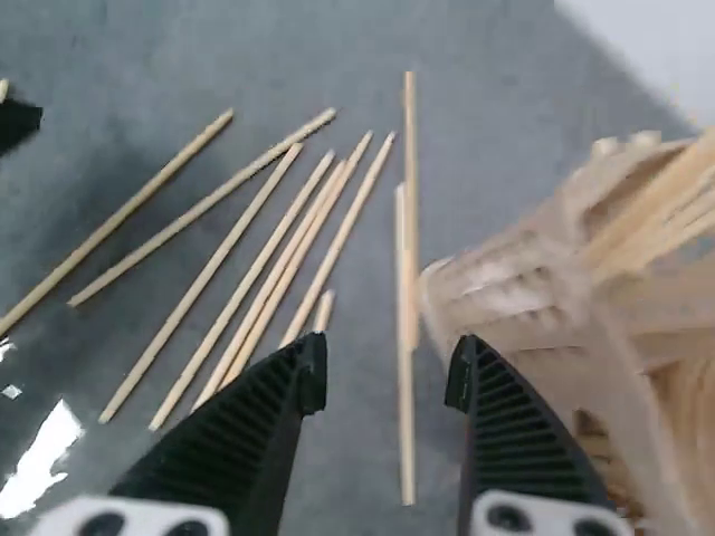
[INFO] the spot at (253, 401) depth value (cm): 10.2
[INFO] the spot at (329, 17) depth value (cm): 36.4
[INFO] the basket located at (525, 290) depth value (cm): 20.5
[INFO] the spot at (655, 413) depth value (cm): 15.3
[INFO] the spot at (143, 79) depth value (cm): 31.5
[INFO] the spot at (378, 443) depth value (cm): 29.2
